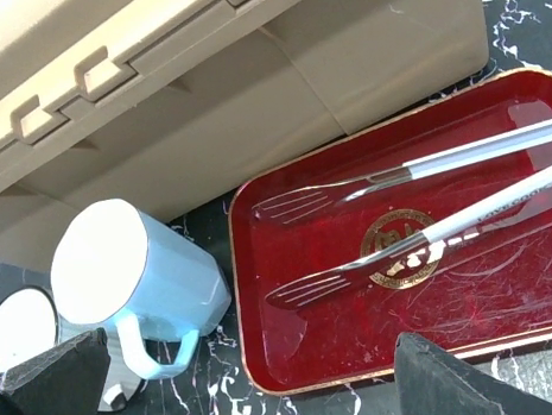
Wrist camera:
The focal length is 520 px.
Query: Suppose the left side of the image were blacked out. Would the light-blue mug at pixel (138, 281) be hidden?
Result: yes
Query: Would taping a card over the left half of the image leave the light-blue mug mostly uncovered?
Result: no
